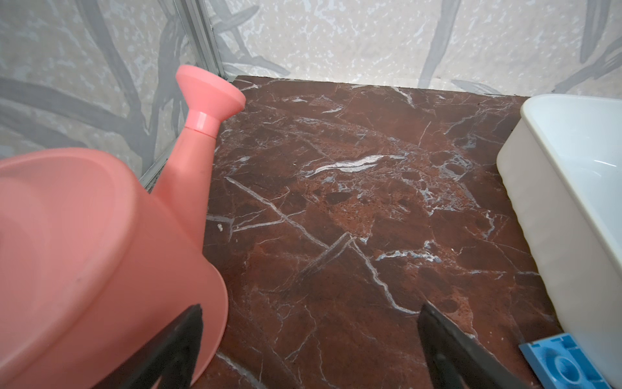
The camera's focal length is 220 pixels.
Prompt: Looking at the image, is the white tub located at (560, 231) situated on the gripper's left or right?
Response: right

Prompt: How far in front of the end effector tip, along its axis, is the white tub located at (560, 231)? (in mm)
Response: 62 millimeters

